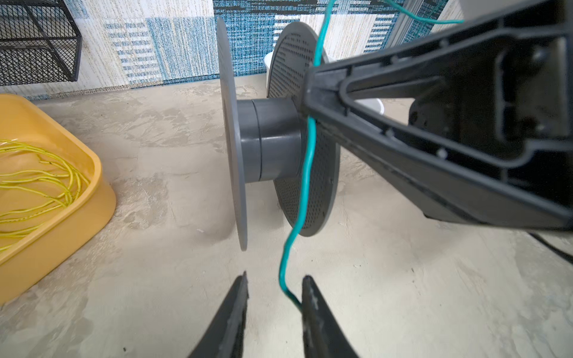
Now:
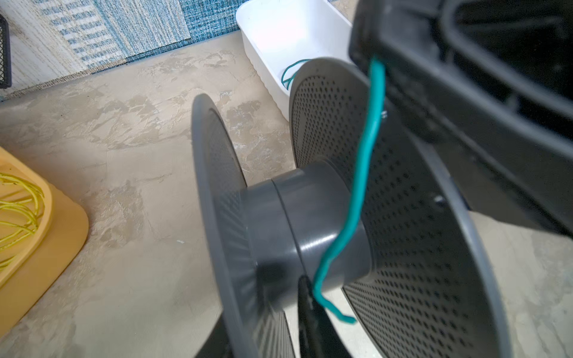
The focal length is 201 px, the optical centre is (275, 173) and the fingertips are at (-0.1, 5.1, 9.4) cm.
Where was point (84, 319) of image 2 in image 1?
[97, 294]
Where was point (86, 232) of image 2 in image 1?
[112, 212]
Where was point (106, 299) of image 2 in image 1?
[123, 276]
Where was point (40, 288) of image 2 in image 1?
[57, 259]
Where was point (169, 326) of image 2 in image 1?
[184, 307]
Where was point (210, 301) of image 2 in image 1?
[225, 287]
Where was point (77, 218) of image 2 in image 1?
[110, 196]
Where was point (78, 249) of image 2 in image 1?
[101, 226]
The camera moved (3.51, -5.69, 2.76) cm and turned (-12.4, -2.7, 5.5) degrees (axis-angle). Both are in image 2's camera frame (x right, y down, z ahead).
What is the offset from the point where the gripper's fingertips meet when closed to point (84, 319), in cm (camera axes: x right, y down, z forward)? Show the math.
Same point in image 1: (97, 294)
Lens distortion: small
With the camera's turn undone = (97, 294) rotated by (12.4, 2.7, -5.5) degrees = (138, 251)
Parallax in y = 251 - 319 = -68 px
Pixels from centre = 251 - 173 = 78 px
Depth = (focal length × move down - pixels from centre × move ahead) / parallax = (201 × (-5.69) - 78 × 2.76) / (-68) = (-1143.69 - 215.28) / (-68) = -1358.97 / (-68) = 20.0 cm
Right of the camera ≈ -19.0 cm
Down from the camera ≈ 13.7 cm
Offset = (right, down, depth) - fingertips = (-19.0, 13.7, 20.0) - (-0.1, 5.1, 9.4) = (-18.9, 8.6, 10.6) cm
Would closing now pinch that exact spot? no
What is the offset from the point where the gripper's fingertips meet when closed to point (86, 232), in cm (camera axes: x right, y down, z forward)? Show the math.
Same point in image 1: (112, 212)
Lens distortion: small
With the camera's turn undone = (112, 212) rotated by (12.4, 2.7, -5.5) degrees = (133, 182)
Parallax in y = 182 - 232 = -50 px
Pixels from centre = 182 - 173 = 9 px
Depth = (focal length × move down - pixels from centre × move ahead) / parallax = (201 × (-5.69) - 9 × 2.76) / (-50) = (-1143.69 - 24.84) / (-50) = -1168.53 / (-50) = 23.4 cm
Right of the camera ≈ -22.0 cm
Down from the camera ≈ 6.5 cm
Offset = (right, down, depth) - fingertips = (-22.0, 6.5, 23.4) - (-0.1, 5.1, 9.4) = (-21.9, 1.4, 14.0) cm
Would closing now pinch that exact spot? no
